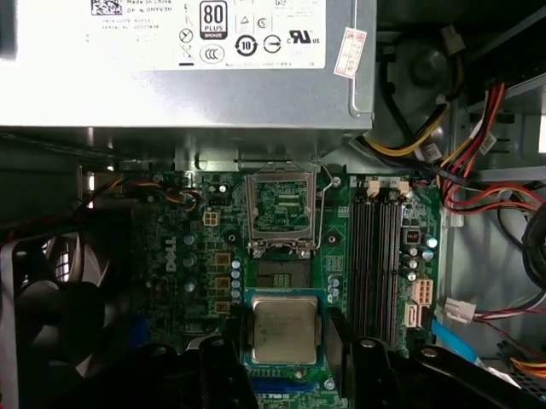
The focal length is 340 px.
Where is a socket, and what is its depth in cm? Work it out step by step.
Position in the image: (281, 209)
Edges: (280, 172), (282, 241)
Span in pixels = √((282 − 280)² + (241 − 172)²) = 69 px
Physical span ≈ 5.1 cm
Depth = focal length × physical span ÷ span in pixels = 340 × 5.1 ÷ 69 = 25.1 cm
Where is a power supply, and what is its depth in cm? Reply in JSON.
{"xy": [129, 102], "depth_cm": 10.8}
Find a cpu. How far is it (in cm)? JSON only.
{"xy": [283, 325], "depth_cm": 15.9}
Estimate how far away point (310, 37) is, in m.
0.11
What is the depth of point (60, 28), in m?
0.11
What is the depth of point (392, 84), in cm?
25.3
